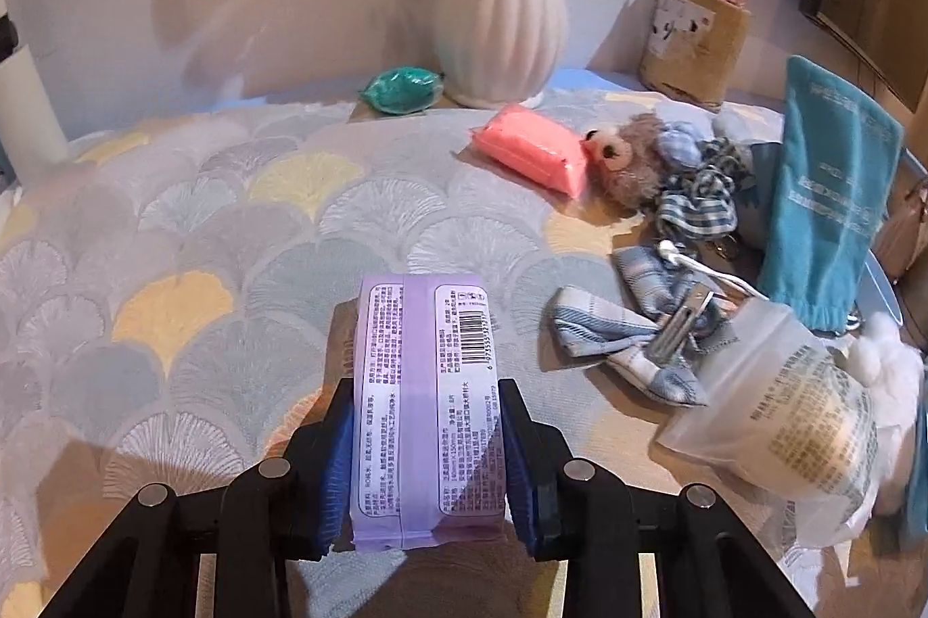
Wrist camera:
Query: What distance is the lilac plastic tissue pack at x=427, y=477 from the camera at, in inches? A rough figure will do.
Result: 3
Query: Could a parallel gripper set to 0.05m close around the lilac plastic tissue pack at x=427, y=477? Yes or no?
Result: yes
